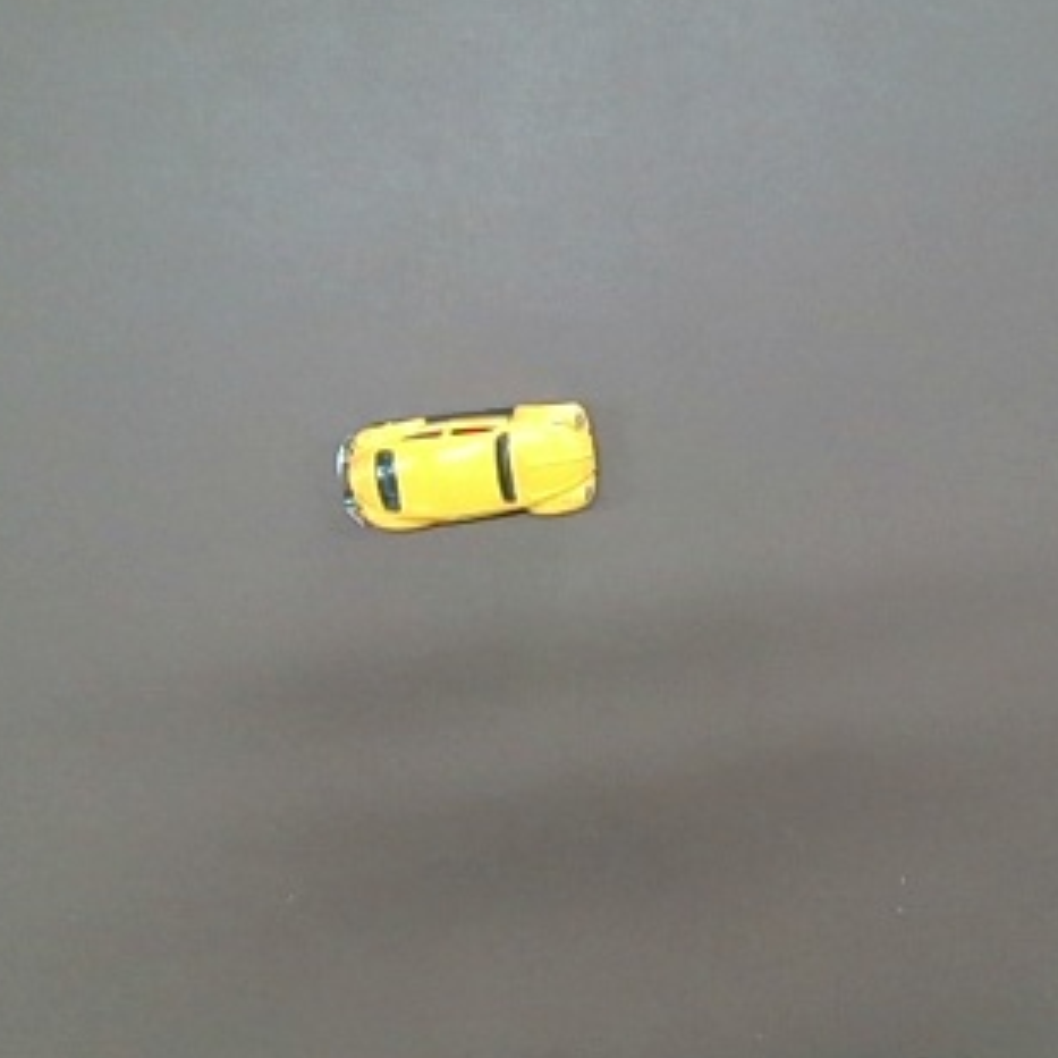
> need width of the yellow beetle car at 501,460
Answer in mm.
Around 46 mm
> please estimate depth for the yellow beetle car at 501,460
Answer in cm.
Around 55.7 cm
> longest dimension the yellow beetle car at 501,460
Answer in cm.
Around 10.7 cm
